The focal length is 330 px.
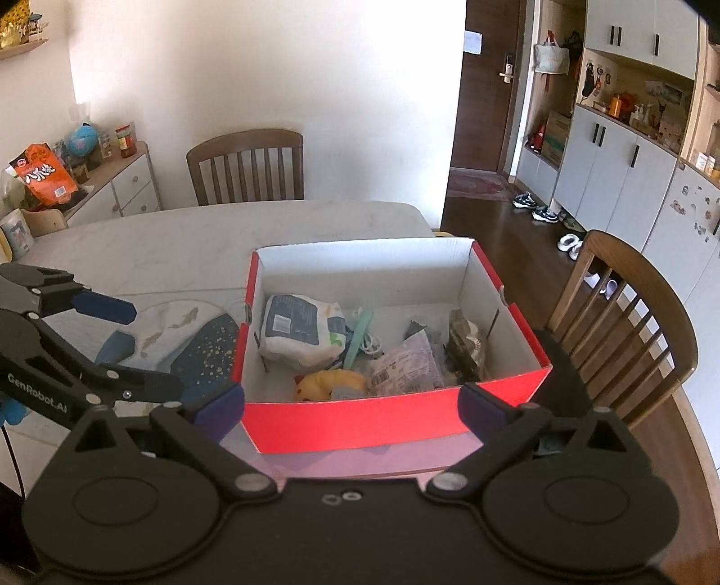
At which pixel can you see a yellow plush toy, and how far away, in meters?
(324, 385), 0.314 meters

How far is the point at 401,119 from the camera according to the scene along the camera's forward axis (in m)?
1.12

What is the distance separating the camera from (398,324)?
1.413 ft

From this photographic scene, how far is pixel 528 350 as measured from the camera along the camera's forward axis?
283 millimetres

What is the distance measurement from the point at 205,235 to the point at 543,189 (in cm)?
257.1

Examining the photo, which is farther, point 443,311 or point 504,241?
point 504,241

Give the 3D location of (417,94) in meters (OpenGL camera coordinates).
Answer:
(0.242, 0.788, -1.048)

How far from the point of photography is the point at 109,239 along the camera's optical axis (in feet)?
1.99

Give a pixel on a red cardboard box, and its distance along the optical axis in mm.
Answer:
(360, 423), 265 mm

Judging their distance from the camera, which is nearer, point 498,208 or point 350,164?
point 350,164

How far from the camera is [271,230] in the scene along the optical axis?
1.977 ft

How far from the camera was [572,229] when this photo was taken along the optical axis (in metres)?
2.01

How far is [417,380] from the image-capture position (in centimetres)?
30.4

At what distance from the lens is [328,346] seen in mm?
339

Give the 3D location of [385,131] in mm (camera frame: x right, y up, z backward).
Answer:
(129, 673, -1154)

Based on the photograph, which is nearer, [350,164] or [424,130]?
[424,130]

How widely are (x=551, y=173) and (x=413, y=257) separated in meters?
2.43

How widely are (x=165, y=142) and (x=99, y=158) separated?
324mm

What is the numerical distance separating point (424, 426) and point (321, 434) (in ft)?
0.30
